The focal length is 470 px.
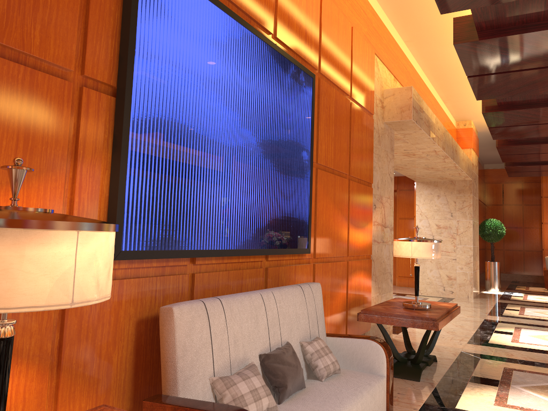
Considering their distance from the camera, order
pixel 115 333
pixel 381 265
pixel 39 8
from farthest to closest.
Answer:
pixel 381 265 > pixel 115 333 > pixel 39 8

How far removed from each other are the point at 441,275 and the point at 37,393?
35.3 feet

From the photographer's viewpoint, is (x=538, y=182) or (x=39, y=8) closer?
(x=39, y=8)

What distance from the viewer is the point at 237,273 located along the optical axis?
115 inches

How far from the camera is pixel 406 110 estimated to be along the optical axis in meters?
5.85

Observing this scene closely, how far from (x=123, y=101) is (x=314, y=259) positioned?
7.82 ft

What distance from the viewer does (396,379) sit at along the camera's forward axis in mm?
4310

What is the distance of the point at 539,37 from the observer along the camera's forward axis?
4630 millimetres

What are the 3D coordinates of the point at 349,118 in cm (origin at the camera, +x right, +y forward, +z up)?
(75, 474, 68)

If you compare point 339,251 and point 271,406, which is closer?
point 271,406

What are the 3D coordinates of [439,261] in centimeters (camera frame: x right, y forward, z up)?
(394, 1131, -179)

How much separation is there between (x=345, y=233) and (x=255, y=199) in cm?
180

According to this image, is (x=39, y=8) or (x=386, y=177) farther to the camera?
(x=386, y=177)

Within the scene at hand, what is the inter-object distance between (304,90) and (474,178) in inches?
359

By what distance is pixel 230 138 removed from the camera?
9.17 ft

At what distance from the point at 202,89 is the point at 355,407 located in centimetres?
193

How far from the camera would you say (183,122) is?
2.42 metres

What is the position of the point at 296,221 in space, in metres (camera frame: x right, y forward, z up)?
(0.17, 3.53, -0.26)

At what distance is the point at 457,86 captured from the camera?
351 inches

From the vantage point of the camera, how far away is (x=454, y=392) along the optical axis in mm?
3999

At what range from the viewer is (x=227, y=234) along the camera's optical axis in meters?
2.74

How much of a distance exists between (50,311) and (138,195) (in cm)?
60

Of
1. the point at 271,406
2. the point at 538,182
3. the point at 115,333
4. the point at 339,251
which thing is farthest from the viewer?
the point at 538,182
